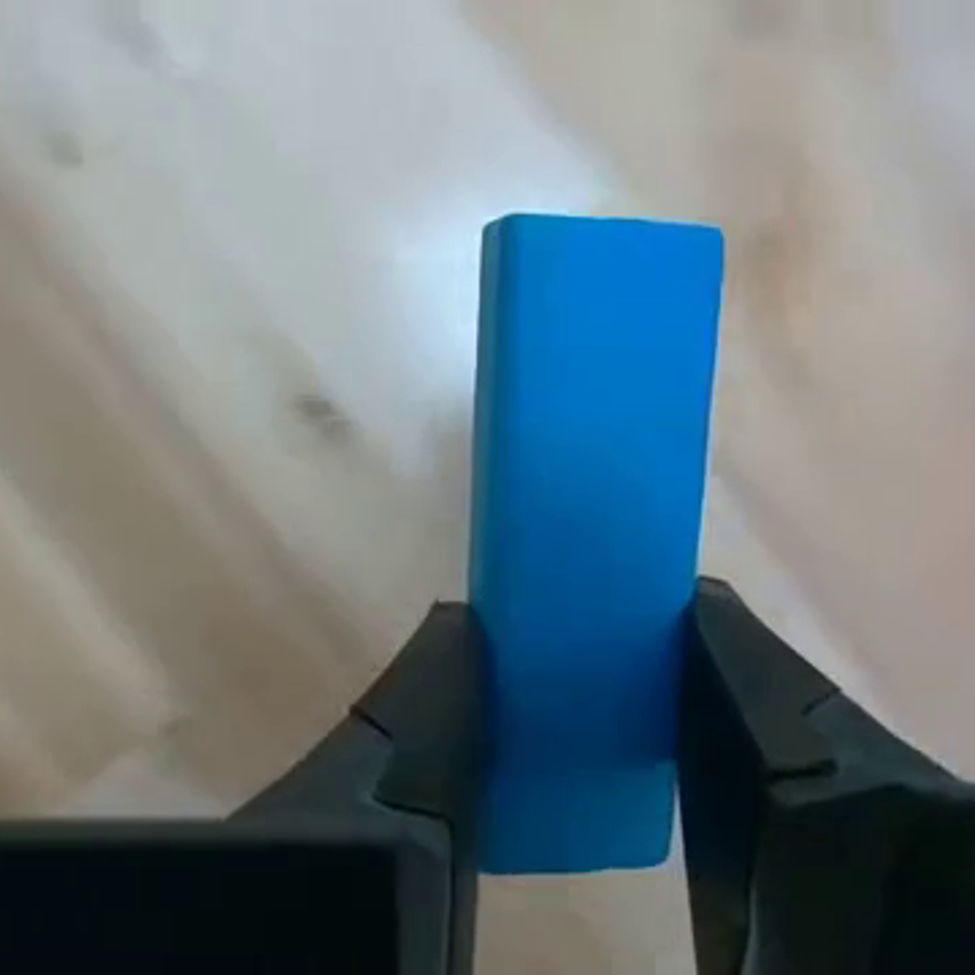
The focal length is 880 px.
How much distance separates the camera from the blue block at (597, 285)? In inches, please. 3.4 in
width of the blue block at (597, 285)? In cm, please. 2.3 cm
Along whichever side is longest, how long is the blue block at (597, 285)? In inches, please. 2.7 in
